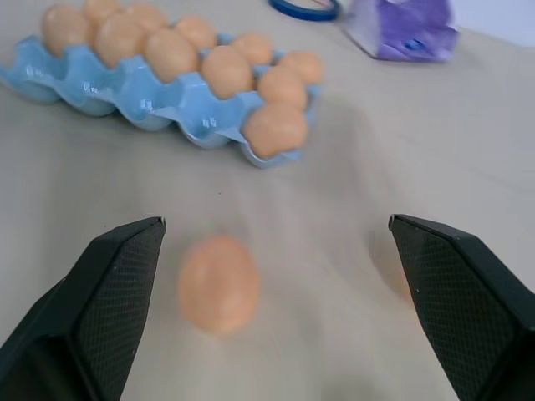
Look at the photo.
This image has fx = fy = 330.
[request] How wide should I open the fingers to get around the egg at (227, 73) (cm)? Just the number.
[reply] 3.5
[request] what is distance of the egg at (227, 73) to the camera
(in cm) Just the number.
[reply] 24.8
